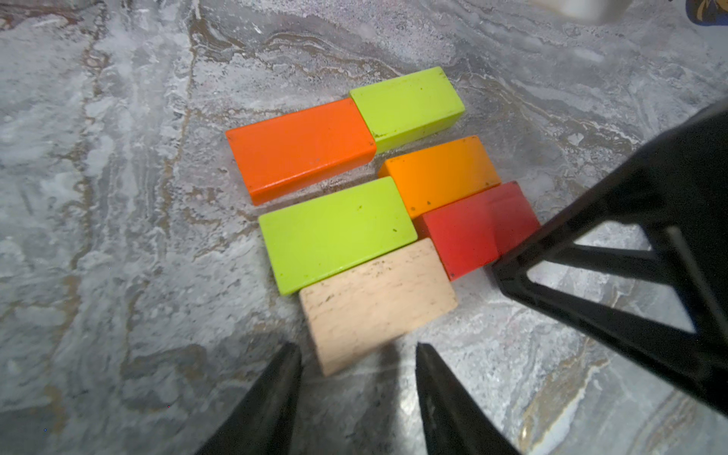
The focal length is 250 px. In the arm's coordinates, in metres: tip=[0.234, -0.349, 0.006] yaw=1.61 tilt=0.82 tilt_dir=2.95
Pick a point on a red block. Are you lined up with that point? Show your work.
Red block: at (473, 228)
Going straight down, the gripper lands at: (359, 358)
Error right in the image ≈ 0.047 m
Error up in the image ≈ 0.046 m
Image right, in the arm's axes = (cos(yaw), sin(yaw)) = (cos(1.61), sin(1.61)) = (-0.039, 0.999)
Image up, in the arm's axes = (-sin(yaw), cos(yaw)) = (-0.999, -0.039)
Move = error right · image right + error up · image up = 0.047 · (-0.039, 0.999) + 0.046 · (-0.999, -0.039) = (-0.048, 0.045) m
Target = tip + move = (0.234, -0.349) + (-0.048, 0.045) = (0.186, -0.304) m
Distance to move = √((-0.048)² + 0.045²) = 0.066 m
Lined up (within 0.02 m)? 0.066 ≥ 0.02, so no
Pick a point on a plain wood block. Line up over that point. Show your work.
Plain wood block: at (377, 303)
Going straight down, the gripper lands at: (359, 358)
Error right in the image ≈ 0.005 m
Error up in the image ≈ 0.018 m
Image right, in the arm's axes = (cos(yaw), sin(yaw)) = (cos(1.61), sin(1.61)) = (-0.039, 0.999)
Image up, in the arm's axes = (-sin(yaw), cos(yaw)) = (-0.999, -0.039)
Move = error right · image right + error up · image up = 0.005 · (-0.039, 0.999) + 0.018 · (-0.999, -0.039) = (-0.018, 0.004) m
Target = tip + move = (0.234, -0.349) + (-0.018, 0.004) = (0.216, -0.345) m
Distance to move = √((-0.018)² + 0.004²) = 0.018 m
Lined up before the move (within 0.02 m)? 0.018 < 0.02, so yes
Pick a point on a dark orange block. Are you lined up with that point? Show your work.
Dark orange block: at (299, 148)
Going straight down, the gripper lands at: (359, 358)
Error right in the image ≈ -0.026 m
Error up in the image ≈ 0.074 m
Image right, in the arm's axes = (cos(yaw), sin(yaw)) = (cos(1.61), sin(1.61)) = (-0.039, 0.999)
Image up, in the arm's axes = (-sin(yaw), cos(yaw)) = (-0.999, -0.039)
Move = error right · image right + error up · image up = -0.026 · (-0.039, 0.999) + 0.074 · (-0.999, -0.039) = (-0.073, -0.029) m
Target = tip + move = (0.234, -0.349) + (-0.073, -0.029) = (0.161, -0.378) m
Distance to move = √((-0.073)² + (-0.029)²) = 0.079 m
Lined up (within 0.02 m)? 0.079 ≥ 0.02, so no
